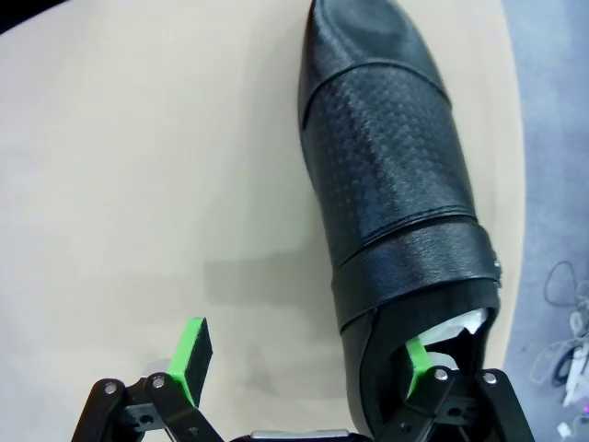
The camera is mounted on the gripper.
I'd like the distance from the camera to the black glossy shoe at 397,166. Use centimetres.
12.6

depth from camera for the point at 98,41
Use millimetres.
161

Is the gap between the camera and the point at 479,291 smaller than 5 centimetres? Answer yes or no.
no

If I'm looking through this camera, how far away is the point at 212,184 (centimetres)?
18.6

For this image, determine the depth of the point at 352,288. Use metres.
0.128

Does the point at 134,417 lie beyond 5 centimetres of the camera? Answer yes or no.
yes

